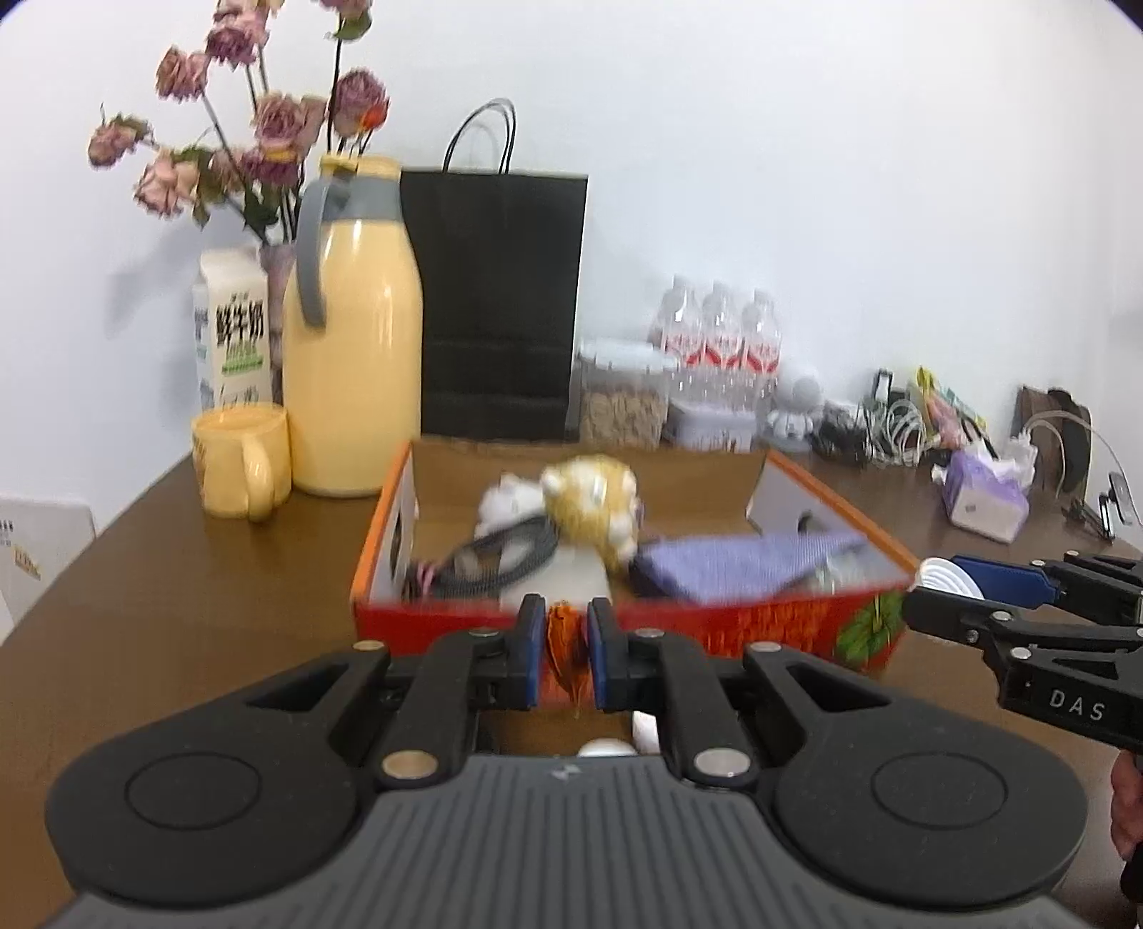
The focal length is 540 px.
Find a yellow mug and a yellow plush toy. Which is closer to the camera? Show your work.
Yellow mug: at (240, 443), depth ≈ 38.0 cm
Yellow plush toy: at (589, 494), depth ≈ 31.5 cm
Compare the depths: 31.5 < 38.0
Closer: yellow plush toy
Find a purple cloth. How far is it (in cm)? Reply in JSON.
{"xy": [700, 569], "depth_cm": 32.4}
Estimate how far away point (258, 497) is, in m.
0.372
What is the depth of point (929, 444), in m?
0.750
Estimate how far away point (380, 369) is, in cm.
44.9
